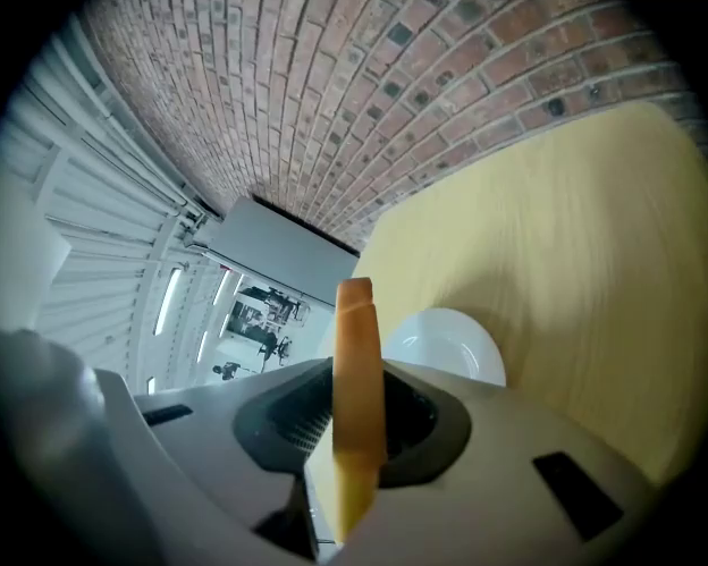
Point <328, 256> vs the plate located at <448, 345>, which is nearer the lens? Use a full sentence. Out of point <328, 256> and the plate located at <448, 345>, closest to the camera is the plate located at <448, 345>.
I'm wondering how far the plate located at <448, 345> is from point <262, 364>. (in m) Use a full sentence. As the crow flies, point <262, 364> to the plate located at <448, 345> is 5.99m.
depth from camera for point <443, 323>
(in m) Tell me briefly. In camera coordinates, point <443, 323> has a depth of 0.17m.
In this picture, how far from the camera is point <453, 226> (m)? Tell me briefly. Point <453, 226> is at a depth of 0.23m.
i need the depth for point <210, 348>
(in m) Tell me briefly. The camera depth at point <210, 348> is 4.43m.
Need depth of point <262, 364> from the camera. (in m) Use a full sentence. As far as I can tell, point <262, 364> is 4.73m from the camera.
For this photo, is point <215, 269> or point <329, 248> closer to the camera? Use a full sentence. In the comparison between point <215, 269> and point <329, 248>, the closer to the camera is point <329, 248>.
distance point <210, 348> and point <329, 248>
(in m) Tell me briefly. From point <210, 348> to point <329, 248> it is 5.85m.
